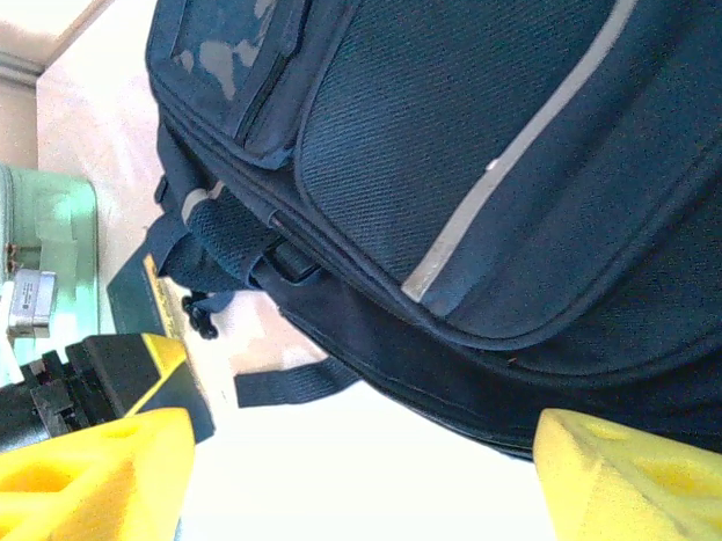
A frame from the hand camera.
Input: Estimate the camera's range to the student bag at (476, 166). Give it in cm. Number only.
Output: 16.2
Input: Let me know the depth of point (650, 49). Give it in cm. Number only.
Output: 12.3
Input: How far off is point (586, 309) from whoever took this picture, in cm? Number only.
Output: 13.8
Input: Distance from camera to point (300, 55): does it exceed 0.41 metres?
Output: No.
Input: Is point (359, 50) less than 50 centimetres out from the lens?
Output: Yes.
